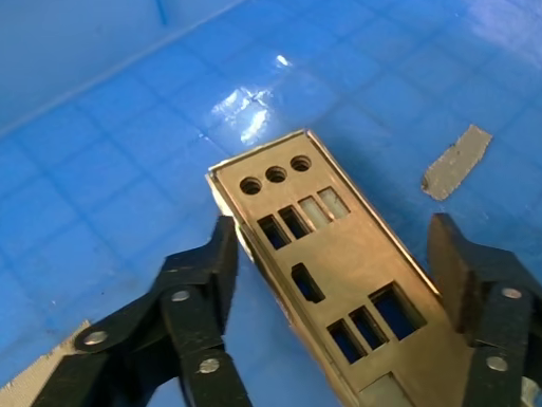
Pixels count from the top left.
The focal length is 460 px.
Let me know the depth of the surface at x=205, y=82. Answer in centimetres. No need to be exact. The camera is 23 cm from the surface at x=205, y=82.
Hey, which is nearer the camera, the surface at x=339, y=191 or the surface at x=3, y=174? That would be the surface at x=339, y=191.
What's the distance to the surface at x=128, y=208 from the camera position? Answer in centimetres. No need to be exact. Estimated at 19 cm.
What's the additional depth of the surface at x=145, y=18 compared with the surface at x=517, y=214? Answer in centimetres. No need to be exact. 5 cm behind.
depth of the surface at x=22, y=388
Answer in centimetres. No need to be exact. It's 15 cm away.
